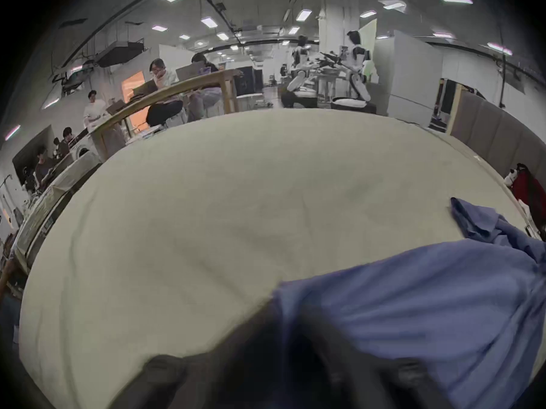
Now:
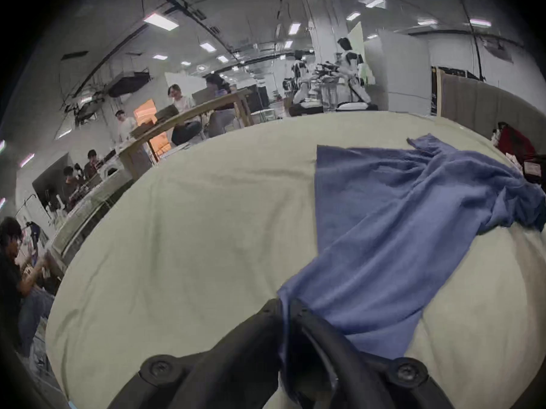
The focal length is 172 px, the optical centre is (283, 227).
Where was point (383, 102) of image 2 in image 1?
[383, 103]
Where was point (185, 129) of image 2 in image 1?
[164, 108]
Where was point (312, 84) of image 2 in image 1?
[310, 73]
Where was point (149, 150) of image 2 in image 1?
[125, 129]
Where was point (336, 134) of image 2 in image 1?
[328, 153]
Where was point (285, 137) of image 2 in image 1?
[250, 145]
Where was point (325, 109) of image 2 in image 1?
[319, 101]
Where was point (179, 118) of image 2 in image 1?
[158, 95]
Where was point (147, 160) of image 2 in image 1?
[121, 139]
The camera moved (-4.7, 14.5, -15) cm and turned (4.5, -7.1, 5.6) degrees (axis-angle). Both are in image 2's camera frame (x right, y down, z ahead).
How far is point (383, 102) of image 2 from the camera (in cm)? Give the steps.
In image 1: (383, 103)
Lens distortion: too large to triangulate
Estimated depth ≈ 219.1 cm
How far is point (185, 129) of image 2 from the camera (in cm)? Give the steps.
In image 1: (164, 108)
Lens distortion: too large to triangulate
Estimated depth ≈ 186.4 cm
